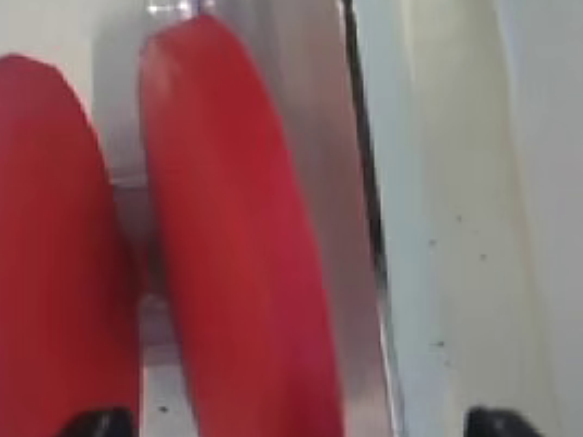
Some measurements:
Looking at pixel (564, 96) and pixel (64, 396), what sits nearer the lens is pixel (64, 396).
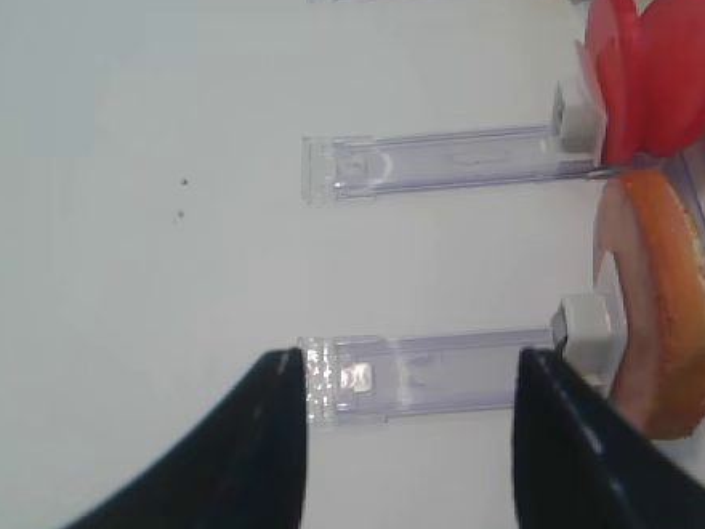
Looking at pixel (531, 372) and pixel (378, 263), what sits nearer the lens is pixel (531, 372).
